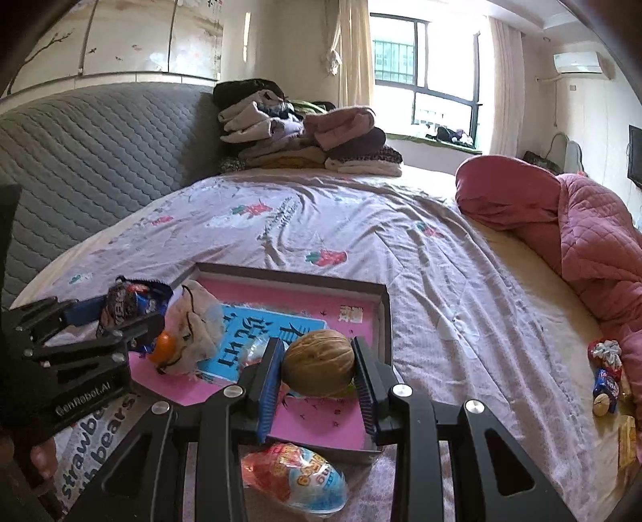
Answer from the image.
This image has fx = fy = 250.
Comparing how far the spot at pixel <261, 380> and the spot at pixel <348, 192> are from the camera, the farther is the spot at pixel <348, 192>.
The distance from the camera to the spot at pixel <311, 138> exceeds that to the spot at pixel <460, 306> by 818 millimetres.
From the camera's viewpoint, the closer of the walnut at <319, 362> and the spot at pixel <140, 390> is the walnut at <319, 362>.
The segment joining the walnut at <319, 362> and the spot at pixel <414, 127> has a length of 3250 millimetres.
